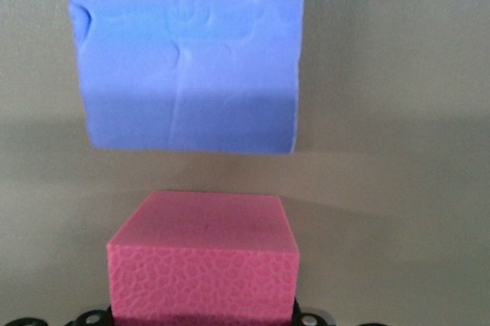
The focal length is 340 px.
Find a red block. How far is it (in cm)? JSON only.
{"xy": [203, 255], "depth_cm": 10.1}
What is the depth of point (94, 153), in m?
0.157
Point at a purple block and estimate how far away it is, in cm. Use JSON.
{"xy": [189, 51], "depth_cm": 9.2}
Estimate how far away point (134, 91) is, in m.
0.097
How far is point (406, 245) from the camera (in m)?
0.162
